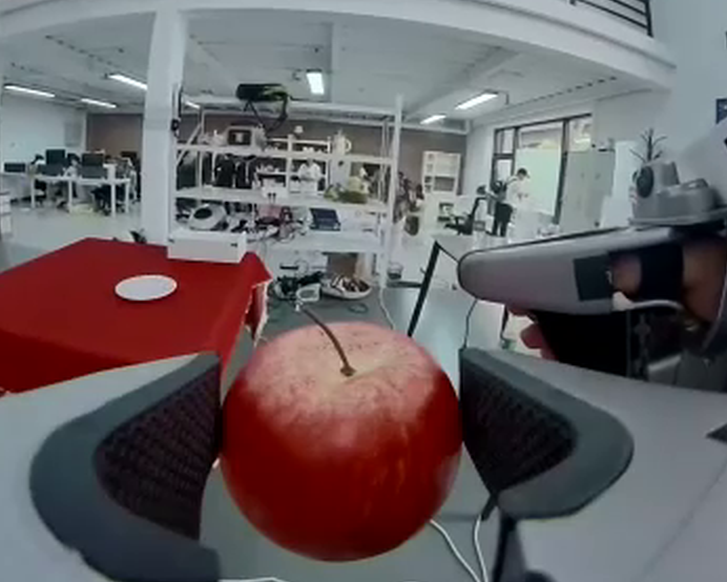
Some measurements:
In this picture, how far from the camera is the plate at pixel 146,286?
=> Looking through the camera, the plate at pixel 146,286 is about 0.74 meters away.
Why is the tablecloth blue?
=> It's red, not blue.
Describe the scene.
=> A gripper holds a red apple between its two jaws in a large, bright indoor workspace. To the left is a table with a red cloth and a white plate, and behind it are cluttered white shelves. Desks with monitors and a standing person are visible in the background.
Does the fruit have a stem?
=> Yes, it does.
